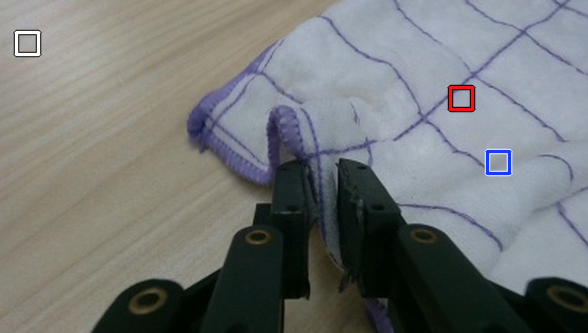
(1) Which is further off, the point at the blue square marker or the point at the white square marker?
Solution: The point at the white square marker.
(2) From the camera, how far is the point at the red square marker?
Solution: 0.141 m.
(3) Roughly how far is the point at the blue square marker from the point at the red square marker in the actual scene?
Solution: 0.038 m.
